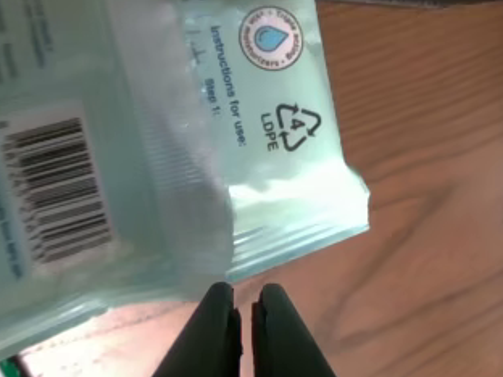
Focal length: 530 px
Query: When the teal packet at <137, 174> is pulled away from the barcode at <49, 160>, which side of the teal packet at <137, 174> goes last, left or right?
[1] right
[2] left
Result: 2
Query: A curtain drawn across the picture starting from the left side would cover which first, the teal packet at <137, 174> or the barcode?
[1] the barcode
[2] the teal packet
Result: 1
